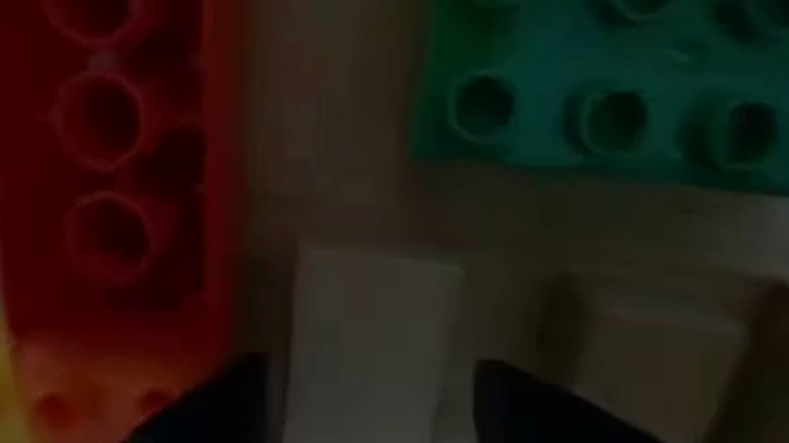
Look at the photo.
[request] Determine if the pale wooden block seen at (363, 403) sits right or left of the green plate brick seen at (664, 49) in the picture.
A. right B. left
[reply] B
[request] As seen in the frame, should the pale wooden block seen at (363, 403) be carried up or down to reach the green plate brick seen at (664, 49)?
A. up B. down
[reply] A
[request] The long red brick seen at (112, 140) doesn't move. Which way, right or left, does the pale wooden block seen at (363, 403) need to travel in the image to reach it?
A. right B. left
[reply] B
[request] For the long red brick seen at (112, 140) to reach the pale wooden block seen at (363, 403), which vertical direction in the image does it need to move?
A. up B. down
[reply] B
